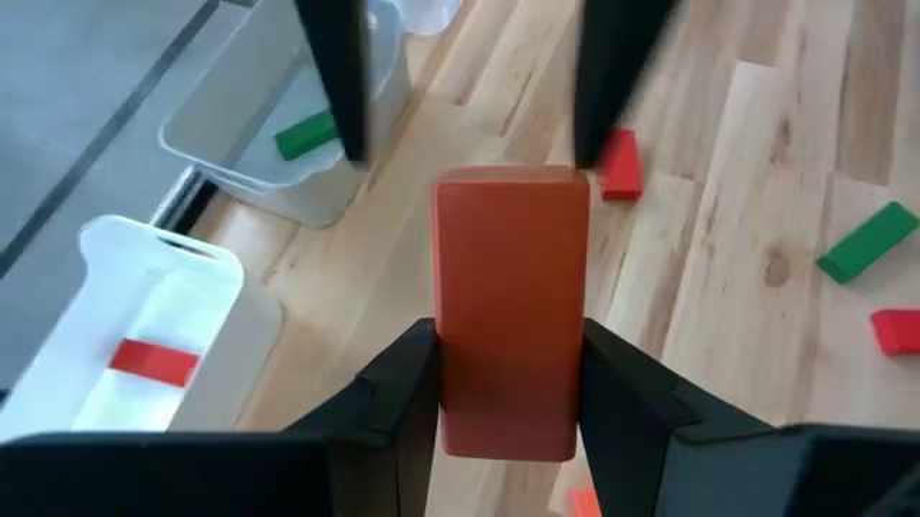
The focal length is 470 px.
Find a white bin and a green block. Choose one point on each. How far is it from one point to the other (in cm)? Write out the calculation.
White bin: at (167, 295), depth ~ 38.8 cm
Green block: at (893, 223), depth ~ 33.7 cm
Difference across the image ~ 56.6 cm
Depth difference = 38.8 - 33.7 = 5.1 cm
Distance = sqrt(difference across the image**2 + depth difference**2) = sqrt(56.6**2 + 5.1**2) = 56.8 cm
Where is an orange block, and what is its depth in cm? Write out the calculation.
Location: (509, 208)
Edge pixels: (436, 313), (582, 313)
Size in pixels = 582 - 436 = 146 px
True size ~ 2.8 cm
Depth = focal length * true size / size in pixels = 470 * 2.8 / 146 = 9.0 cm
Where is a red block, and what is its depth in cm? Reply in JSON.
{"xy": [161, 364], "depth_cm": 35.5}
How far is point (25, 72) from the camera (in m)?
1.814
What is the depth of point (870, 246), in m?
0.333
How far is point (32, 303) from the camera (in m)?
1.406
